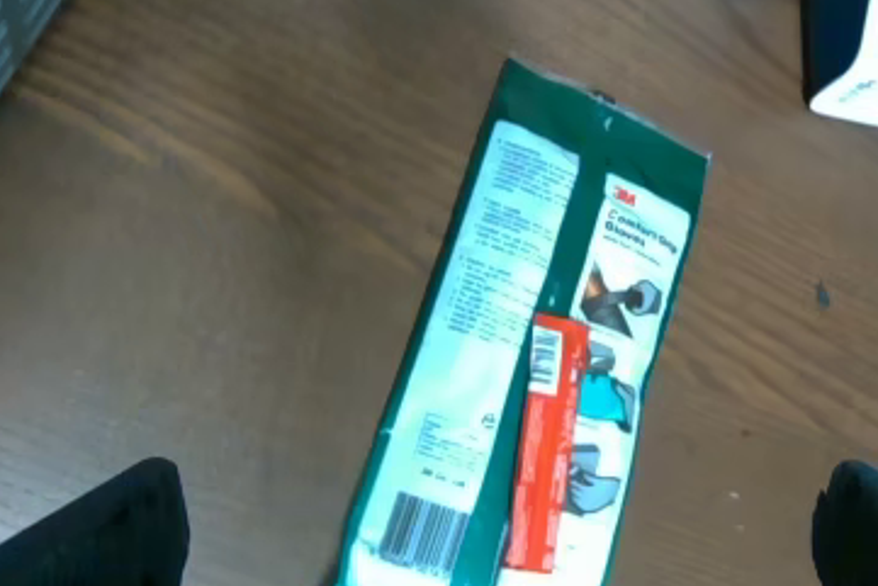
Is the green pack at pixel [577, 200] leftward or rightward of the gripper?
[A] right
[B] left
[A] right
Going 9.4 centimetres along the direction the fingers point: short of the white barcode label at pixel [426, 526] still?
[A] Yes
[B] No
[A] Yes
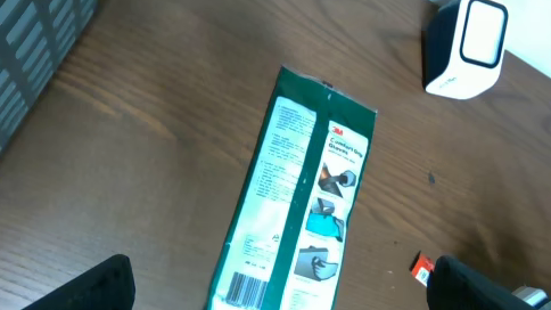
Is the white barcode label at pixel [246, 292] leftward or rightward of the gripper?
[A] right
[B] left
[B] left
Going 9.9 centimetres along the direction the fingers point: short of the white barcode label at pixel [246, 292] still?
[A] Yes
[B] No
[A] Yes
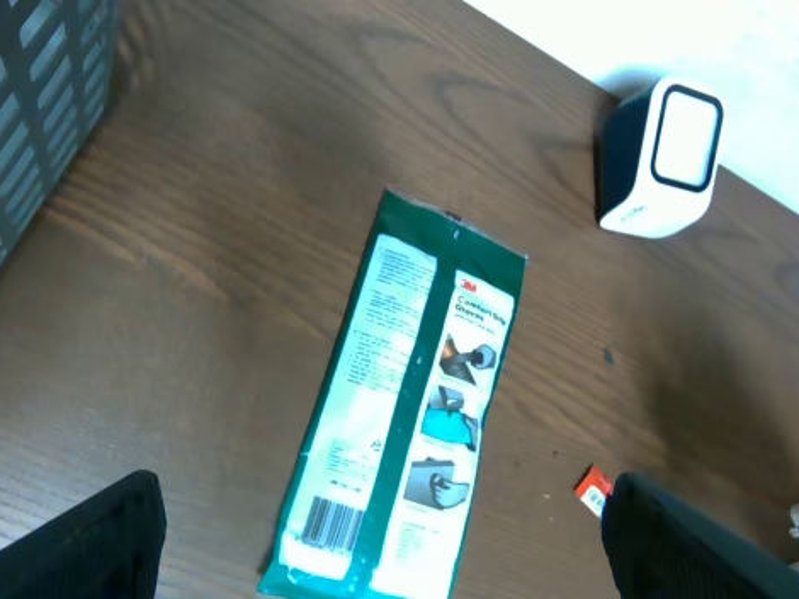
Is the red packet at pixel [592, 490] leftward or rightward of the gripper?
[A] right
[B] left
[A] right
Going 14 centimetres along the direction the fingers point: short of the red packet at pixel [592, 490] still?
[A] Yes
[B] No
[A] Yes
